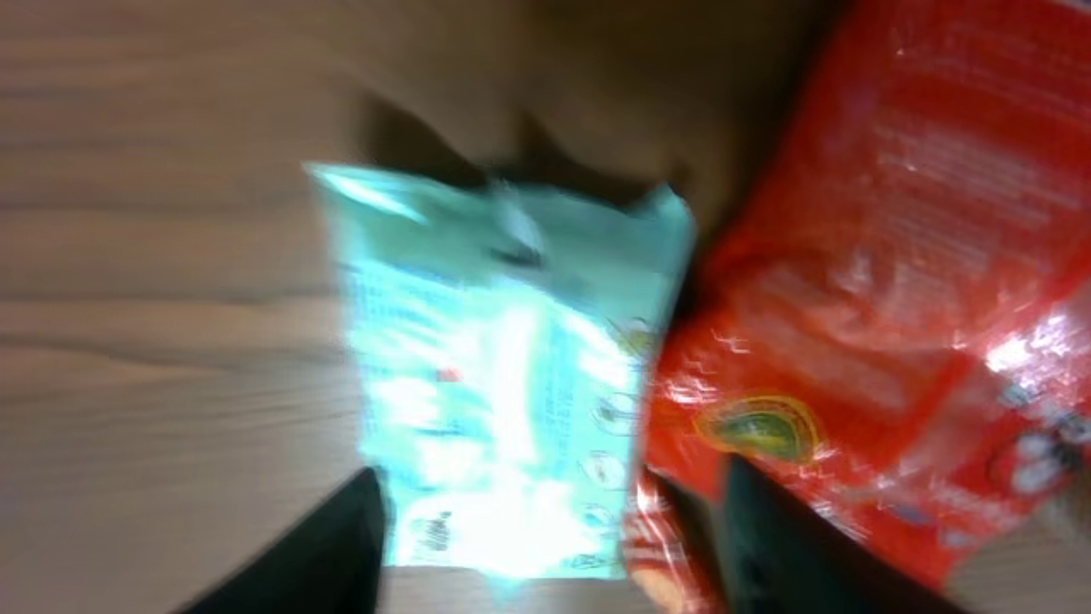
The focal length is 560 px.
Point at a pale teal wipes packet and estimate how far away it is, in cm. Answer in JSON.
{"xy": [513, 280], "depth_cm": 11.3}
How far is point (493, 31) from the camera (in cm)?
12.6
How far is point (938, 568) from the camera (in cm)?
15.0
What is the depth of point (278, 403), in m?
0.166
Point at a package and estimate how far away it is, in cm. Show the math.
Pixel: (669, 565)
Edge pixels: (625, 564), (692, 537)
Size in the image = √((692 − 625)² + (564 − 537)²) = 72 px
Physical size ≈ 2.4 cm
Depth = focal length × physical size / size in the image = 560 × 2.4 / 72 = 18.7 cm
